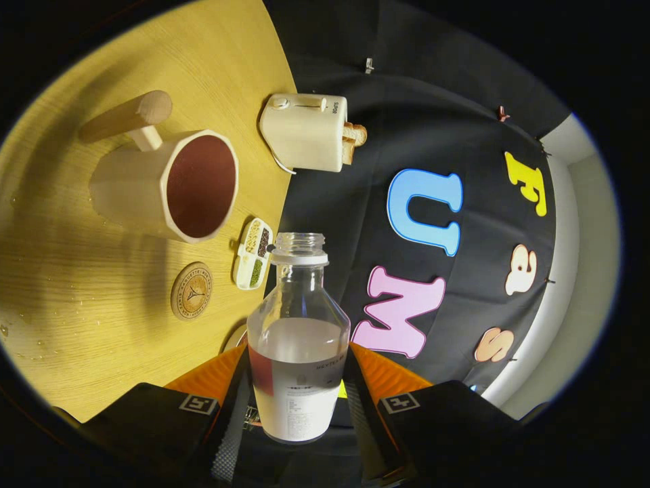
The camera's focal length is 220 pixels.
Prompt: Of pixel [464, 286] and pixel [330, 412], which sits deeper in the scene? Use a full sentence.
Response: Seen from the camera, of pixel [464, 286] and pixel [330, 412] the further one is pixel [464, 286].

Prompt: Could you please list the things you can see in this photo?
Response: There is a pale mug with a wooden handle, a toaster with bread, a clear bottle, a round wooden coaster, a small divided tray, colourful letters on a black cloth, a wooden table and a gripper.

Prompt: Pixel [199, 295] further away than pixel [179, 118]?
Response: Yes.

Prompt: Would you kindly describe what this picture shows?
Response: A wide-angle view from a gripper shows its orange and black fingers around a bottle of cloudy liquid, beside a wooden table with kitchen items and a black backdrop with colourful letters.

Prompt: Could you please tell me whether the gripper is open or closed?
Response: Closed around a bottle

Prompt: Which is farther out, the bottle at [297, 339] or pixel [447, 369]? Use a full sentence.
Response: Comparing the bottle at [297, 339] with pixel [447, 369], the object at greater depth is pixel [447, 369].

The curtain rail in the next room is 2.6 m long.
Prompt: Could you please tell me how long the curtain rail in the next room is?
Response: 2.6 m

